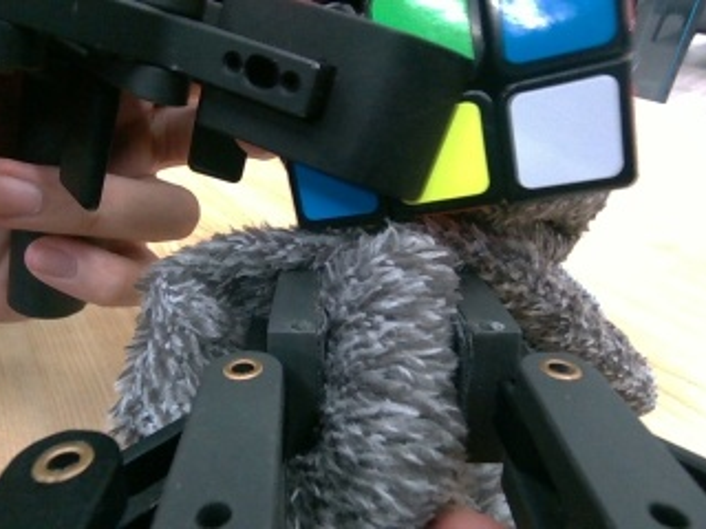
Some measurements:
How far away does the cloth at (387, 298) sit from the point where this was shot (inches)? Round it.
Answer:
around 3 inches
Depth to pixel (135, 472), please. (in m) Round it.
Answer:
around 0.06 metres
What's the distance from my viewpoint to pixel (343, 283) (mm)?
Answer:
around 83 millimetres
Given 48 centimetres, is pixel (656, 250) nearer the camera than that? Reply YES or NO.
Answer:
YES
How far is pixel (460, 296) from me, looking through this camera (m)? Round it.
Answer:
around 0.08 metres
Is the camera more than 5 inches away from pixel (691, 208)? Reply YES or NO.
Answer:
YES
